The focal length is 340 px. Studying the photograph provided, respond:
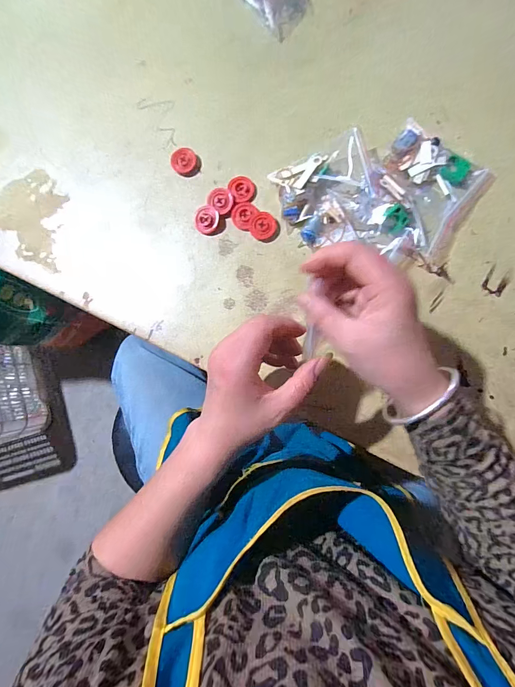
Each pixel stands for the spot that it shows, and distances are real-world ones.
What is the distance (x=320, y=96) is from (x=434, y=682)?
21.46 inches

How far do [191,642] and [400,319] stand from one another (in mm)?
253

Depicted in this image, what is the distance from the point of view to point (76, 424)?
122.1 centimetres

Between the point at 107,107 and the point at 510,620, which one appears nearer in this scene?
the point at 510,620

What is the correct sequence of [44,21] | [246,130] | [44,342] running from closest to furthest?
1. [246,130]
2. [44,21]
3. [44,342]

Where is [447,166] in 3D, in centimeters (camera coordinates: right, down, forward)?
(21.5, -20.0, 38.3)

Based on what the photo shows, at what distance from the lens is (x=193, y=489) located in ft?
1.033

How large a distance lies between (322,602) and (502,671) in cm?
10.0

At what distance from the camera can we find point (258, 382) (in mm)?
280

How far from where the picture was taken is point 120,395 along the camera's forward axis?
61.3 centimetres

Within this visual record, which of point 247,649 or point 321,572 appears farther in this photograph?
point 321,572

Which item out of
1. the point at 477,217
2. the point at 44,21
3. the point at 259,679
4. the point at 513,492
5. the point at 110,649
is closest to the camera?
the point at 259,679

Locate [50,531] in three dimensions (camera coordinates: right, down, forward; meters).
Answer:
(-0.726, 0.661, 1.192)

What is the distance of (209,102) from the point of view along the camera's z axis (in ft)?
1.440

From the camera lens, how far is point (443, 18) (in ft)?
1.311

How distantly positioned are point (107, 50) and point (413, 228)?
47.7cm

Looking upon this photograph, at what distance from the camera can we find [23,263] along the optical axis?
46.4 cm

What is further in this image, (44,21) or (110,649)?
(44,21)

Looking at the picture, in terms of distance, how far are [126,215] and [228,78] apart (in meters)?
0.219

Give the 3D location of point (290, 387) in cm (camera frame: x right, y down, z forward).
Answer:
(2.7, 3.6, 27.7)

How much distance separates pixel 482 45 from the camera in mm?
393

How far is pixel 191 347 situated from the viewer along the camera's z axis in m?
0.415

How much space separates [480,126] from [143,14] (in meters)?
0.458
